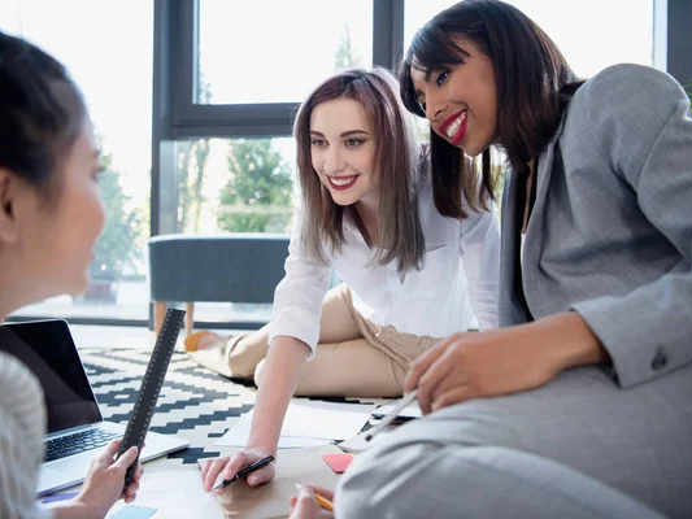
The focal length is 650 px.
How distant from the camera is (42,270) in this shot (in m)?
0.61

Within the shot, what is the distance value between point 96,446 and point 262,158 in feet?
8.03

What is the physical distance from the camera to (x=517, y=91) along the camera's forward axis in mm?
1002

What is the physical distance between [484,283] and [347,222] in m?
0.37

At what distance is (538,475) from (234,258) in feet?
7.55

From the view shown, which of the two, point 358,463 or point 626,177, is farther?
point 626,177

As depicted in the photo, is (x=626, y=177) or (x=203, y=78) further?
(x=203, y=78)

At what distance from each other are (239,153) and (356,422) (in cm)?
227

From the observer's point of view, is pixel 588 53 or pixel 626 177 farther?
pixel 588 53

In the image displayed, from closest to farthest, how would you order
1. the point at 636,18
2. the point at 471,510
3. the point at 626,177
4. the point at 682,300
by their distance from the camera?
the point at 471,510, the point at 682,300, the point at 626,177, the point at 636,18

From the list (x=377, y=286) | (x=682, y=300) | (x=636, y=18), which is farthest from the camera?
(x=636, y=18)

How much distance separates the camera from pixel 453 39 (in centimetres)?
109

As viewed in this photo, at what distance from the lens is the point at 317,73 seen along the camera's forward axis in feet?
11.3

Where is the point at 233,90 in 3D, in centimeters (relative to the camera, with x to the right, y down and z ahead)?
(-62, -92, 352)

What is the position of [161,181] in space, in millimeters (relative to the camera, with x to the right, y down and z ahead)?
(-997, -425, 3495)

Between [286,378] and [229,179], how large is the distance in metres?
2.45

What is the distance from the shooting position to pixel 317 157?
5.03 ft

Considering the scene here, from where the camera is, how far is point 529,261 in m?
0.90

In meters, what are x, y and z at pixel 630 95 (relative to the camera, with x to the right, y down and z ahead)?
(0.35, -0.20, 0.80)

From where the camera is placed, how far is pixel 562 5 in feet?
10.4

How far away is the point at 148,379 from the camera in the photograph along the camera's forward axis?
3.06 feet

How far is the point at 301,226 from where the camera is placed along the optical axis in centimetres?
156

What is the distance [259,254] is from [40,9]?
2111 mm
